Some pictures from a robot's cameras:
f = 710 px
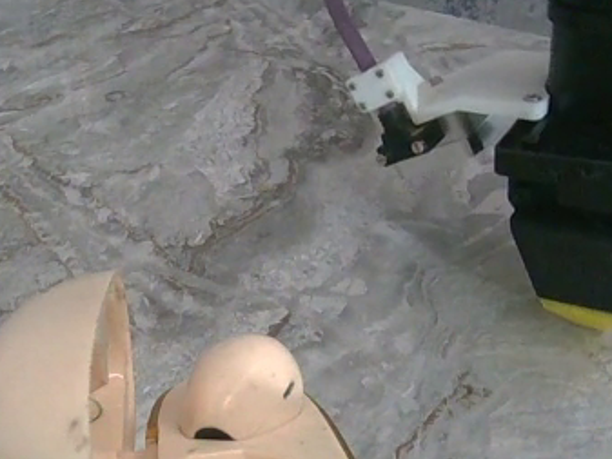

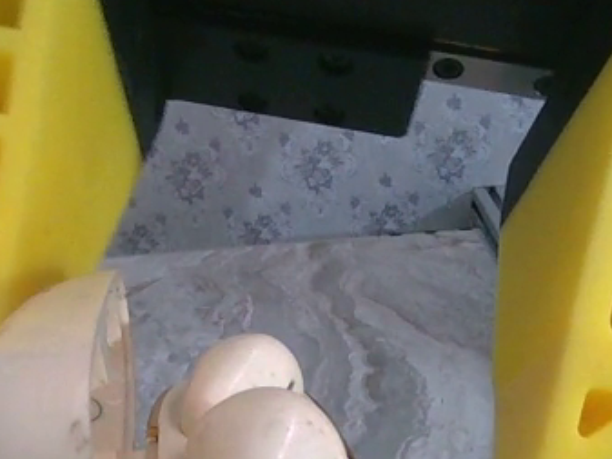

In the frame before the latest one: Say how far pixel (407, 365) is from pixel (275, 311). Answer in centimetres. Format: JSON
{"estimate_cm": 6.0}

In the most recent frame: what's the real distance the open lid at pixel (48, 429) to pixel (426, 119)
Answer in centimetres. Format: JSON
{"estimate_cm": 55.5}

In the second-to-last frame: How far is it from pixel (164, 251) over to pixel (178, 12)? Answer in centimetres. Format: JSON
{"estimate_cm": 27.2}

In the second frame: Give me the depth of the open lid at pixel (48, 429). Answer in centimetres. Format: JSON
{"estimate_cm": 5.4}

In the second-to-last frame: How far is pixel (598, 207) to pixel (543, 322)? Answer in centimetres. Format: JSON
{"estimate_cm": 9.9}

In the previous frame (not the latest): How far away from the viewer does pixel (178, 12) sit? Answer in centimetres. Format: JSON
{"estimate_cm": 53.9}

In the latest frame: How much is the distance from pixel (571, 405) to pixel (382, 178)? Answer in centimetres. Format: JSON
{"estimate_cm": 54.0}

